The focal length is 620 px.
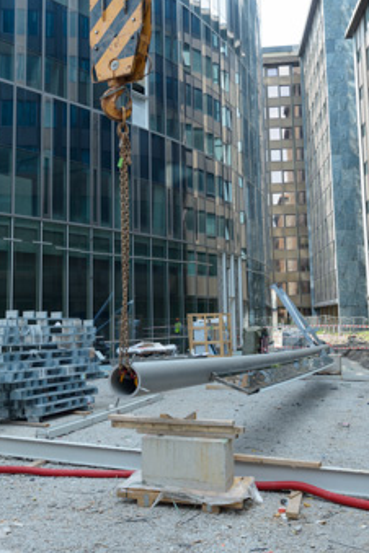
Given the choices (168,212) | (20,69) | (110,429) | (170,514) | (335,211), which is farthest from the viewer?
(335,211)

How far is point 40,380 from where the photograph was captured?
12356 mm

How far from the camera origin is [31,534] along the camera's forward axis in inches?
244

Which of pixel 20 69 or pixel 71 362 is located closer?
pixel 71 362

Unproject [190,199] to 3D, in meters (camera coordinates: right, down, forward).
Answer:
(0.28, -4.02, 32.18)

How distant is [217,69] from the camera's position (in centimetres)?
3657

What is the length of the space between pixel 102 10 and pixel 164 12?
26.1 metres

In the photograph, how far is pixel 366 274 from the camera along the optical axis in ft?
200

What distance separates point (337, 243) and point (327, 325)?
943 cm

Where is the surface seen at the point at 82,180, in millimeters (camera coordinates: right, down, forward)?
(-4143, -3916, 24685)

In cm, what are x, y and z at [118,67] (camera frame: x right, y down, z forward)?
(-68, -215, 620)

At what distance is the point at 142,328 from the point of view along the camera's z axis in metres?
28.0

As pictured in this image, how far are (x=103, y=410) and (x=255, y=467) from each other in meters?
6.38

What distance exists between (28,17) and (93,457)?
61.6ft

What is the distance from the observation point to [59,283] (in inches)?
928

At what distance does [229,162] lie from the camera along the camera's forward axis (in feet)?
124

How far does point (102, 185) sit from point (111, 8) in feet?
64.5

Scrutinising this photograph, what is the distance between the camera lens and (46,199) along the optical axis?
2294 centimetres

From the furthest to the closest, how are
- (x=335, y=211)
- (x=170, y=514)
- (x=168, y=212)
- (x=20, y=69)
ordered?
(x=335, y=211) > (x=168, y=212) > (x=20, y=69) > (x=170, y=514)

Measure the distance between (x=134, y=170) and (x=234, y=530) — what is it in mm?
22769

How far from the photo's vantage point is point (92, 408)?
14.0m

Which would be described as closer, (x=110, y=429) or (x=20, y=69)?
(x=110, y=429)

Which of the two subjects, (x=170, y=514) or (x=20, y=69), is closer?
(x=170, y=514)
